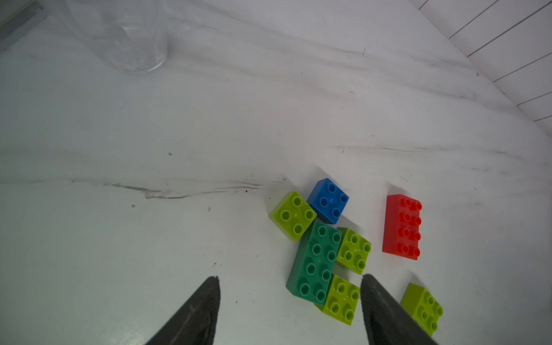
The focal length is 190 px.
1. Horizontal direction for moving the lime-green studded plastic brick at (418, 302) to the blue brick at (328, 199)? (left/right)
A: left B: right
A
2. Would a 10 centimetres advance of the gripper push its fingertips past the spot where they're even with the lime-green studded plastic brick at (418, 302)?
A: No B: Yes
B
